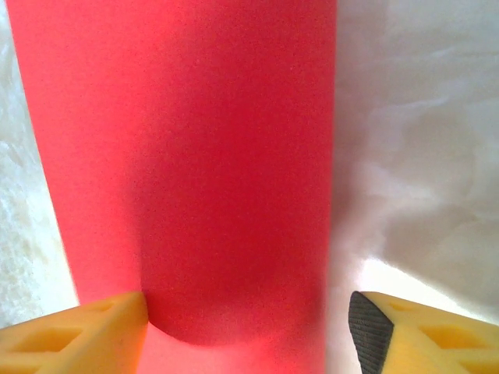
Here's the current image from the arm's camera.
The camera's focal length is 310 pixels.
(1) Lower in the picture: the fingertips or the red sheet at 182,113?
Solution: the fingertips
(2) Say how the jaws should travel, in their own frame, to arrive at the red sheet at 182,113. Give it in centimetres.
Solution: 1.8 left, 5.5 up, 1.4 forward
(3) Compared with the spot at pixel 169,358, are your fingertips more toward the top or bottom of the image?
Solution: top
